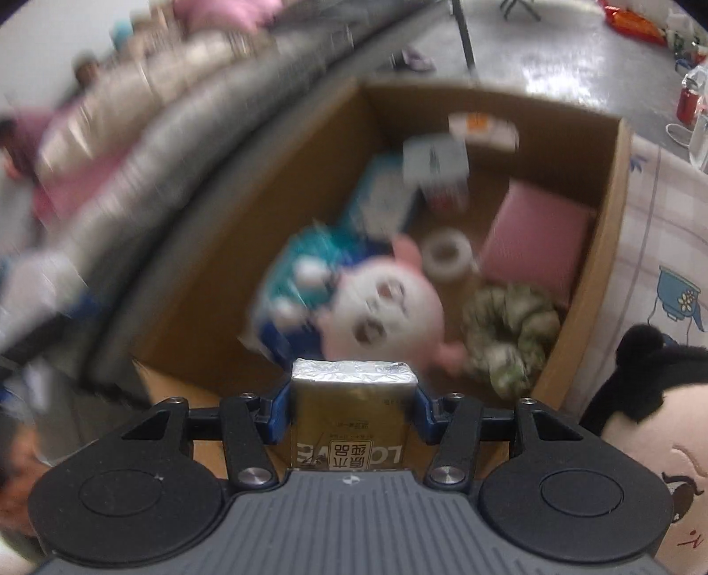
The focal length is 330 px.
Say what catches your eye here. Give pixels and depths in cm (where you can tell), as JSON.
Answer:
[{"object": "pink plush toy", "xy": [385, 305], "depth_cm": 21.7}, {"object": "green scrunchie", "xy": [509, 327], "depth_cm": 22.6}, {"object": "black-haired plush doll", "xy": [642, 407]}, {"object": "gold tissue pack", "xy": [352, 411], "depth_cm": 10.8}, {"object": "checked cloth", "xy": [664, 212]}, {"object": "tape roll", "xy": [447, 252], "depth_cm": 29.5}]

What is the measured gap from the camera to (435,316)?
22.4 centimetres

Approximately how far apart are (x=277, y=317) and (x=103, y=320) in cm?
53.9

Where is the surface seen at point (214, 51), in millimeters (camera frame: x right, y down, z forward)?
(-293, -523, 494)

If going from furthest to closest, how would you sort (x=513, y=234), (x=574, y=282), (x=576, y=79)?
1. (x=576, y=79)
2. (x=513, y=234)
3. (x=574, y=282)

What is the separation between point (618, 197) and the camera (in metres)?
0.151

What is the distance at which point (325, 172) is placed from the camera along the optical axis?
30.6 centimetres

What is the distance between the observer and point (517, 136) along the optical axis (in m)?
0.253

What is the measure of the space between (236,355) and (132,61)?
32.00 inches

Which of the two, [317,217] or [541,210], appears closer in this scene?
[541,210]

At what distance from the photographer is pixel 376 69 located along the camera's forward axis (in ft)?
2.464

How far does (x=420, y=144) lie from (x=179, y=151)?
1.332ft

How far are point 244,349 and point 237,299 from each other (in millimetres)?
55

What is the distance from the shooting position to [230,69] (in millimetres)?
469

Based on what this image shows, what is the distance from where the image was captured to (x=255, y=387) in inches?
11.98

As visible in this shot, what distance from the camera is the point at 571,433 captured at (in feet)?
0.218

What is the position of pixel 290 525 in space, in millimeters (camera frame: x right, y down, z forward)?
(-10, 36, 43)

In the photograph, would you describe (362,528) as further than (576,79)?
No
